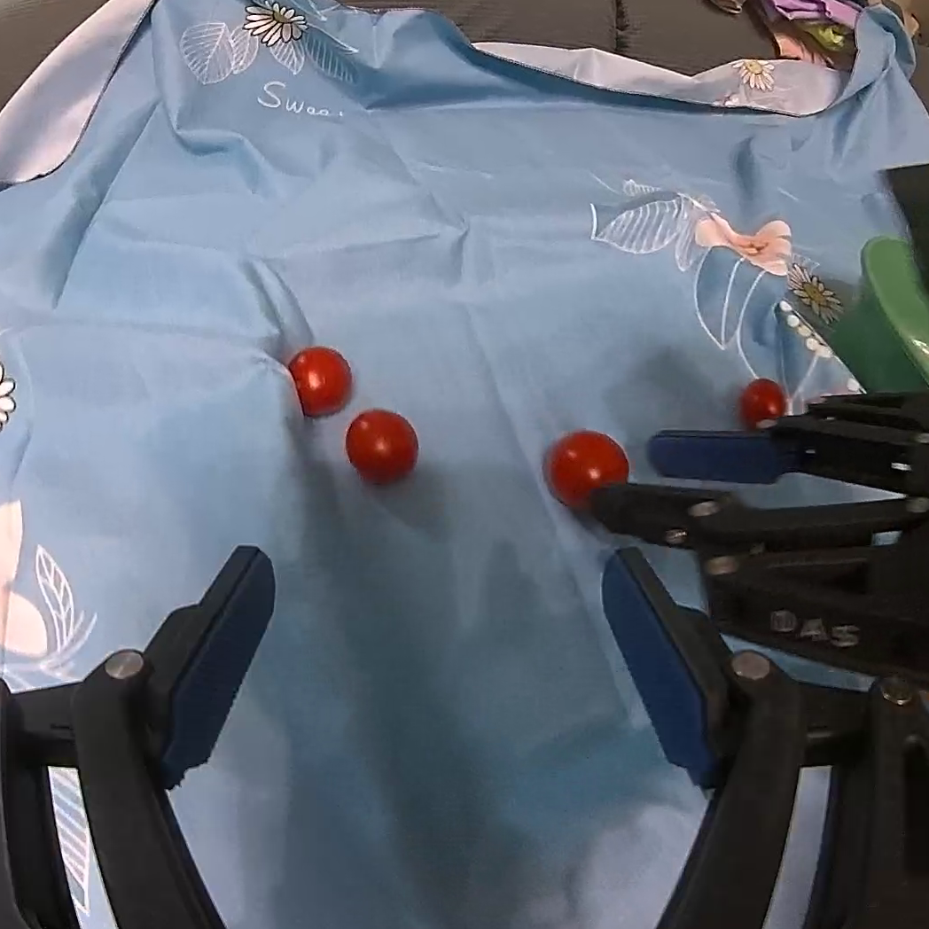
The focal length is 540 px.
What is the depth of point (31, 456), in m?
0.19
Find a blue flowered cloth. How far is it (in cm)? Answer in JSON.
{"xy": [436, 789], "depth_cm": 13.6}
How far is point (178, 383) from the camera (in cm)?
20.2
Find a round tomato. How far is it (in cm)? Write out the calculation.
Position in the image: (382, 445)
Endpoints: (382, 409), (382, 483)
Apparent span = 483 - 409 = 74 px
True span: about 2.8 cm
Distance from the camera = focal length * true span / apparent span = 540 * 2.8 / 74 = 20.4 cm
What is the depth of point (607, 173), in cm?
40.1
